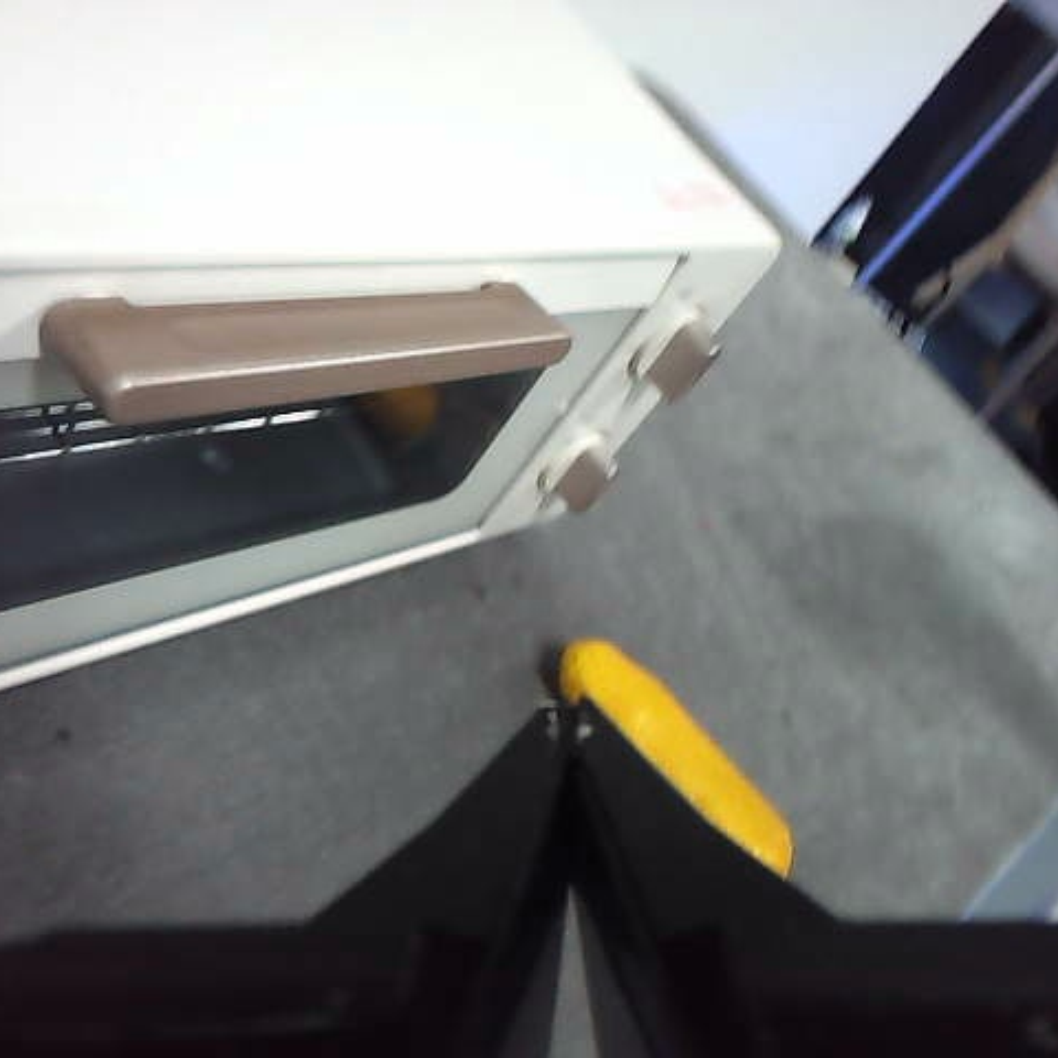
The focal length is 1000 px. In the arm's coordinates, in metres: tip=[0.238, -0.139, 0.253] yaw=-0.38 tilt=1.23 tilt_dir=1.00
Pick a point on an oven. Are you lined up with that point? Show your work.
Oven: at (245, 133)
Going straight down, the gripper lands: below the picture
Gap right in the picture ≈ -0.075 m
Gap up in the picture ≈ 0.181 m
Picture right, in the arm's axes = (cos(yaw), sin(yaw)) = (cos(-0.38), sin(-0.38)) = (0.929, -0.371)
Picture up, in the arm's axes = (-sin(yaw), cos(yaw)) = (0.371, 0.929)
Move = gap right × picture right + gap up × picture up = -0.075 × (0.929, -0.371) + 0.181 × (0.371, 0.929) = (-0.003, 0.196) m
Goal = tip + move = (0.238, -0.139) + (-0.003, 0.196) = (0.235, 0.057) m
Distance to move = √((-0.003)² + 0.196²) = 0.196 m
Lined up (within 0.02 m)? 0.196 ≥ 0.02, so no
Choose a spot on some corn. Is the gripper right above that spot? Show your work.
Corn: at (673, 752)
Going straight down, the gripper lands: below the picture
Gap right in the picture ≈ 0.162 m
Gap up in the picture ≈ 0.183 m
Picture right, in the arm's axes = (cos(yaw), sin(yaw)) = (cos(-0.38), sin(-0.38)) = (0.929, -0.371)
Picture up, in the arm's axes = (-sin(yaw), cos(yaw)) = (0.371, 0.929)
Move = gap right × picture right + gap up × picture up = 0.162 × (0.929, -0.371) + 0.183 × (0.371, 0.929) = (0.218, 0.110) m
Goal = tip + move = (0.238, -0.139) + (0.218, 0.110) = (0.456, -0.029) m
Distance to move = √(0.218² + 0.110²) = 0.244 m
Lined up (within 0.02 m)? 0.244 ≥ 0.02, so no
